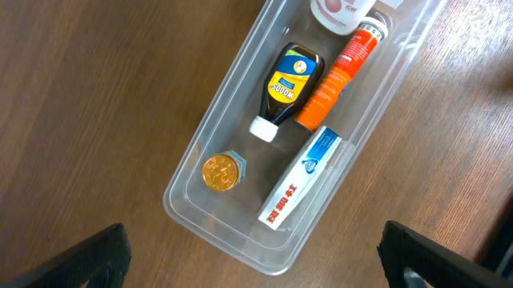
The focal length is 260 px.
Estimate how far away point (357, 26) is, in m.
0.286
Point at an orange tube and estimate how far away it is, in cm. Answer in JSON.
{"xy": [371, 32], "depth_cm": 28.0}
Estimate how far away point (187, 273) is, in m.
0.343
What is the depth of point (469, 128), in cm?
30.2
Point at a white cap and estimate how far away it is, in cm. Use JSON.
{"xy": [262, 128], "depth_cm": 29.6}
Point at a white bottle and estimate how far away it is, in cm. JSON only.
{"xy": [339, 14], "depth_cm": 27.5}
